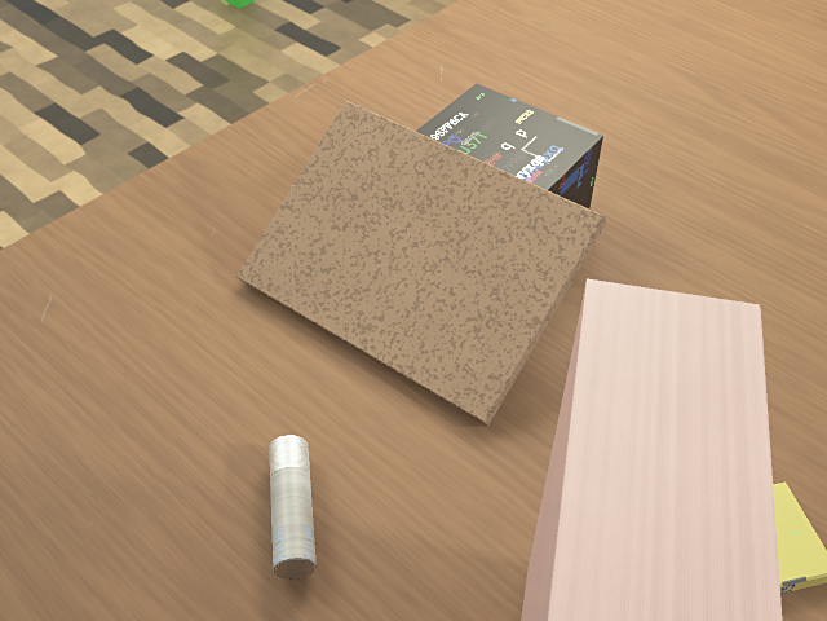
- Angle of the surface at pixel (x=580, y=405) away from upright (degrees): 90°
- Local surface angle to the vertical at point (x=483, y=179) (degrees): 58°
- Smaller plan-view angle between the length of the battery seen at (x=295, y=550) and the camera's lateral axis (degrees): 82°
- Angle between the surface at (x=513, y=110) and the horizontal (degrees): 0°
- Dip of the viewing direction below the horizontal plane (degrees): 47°
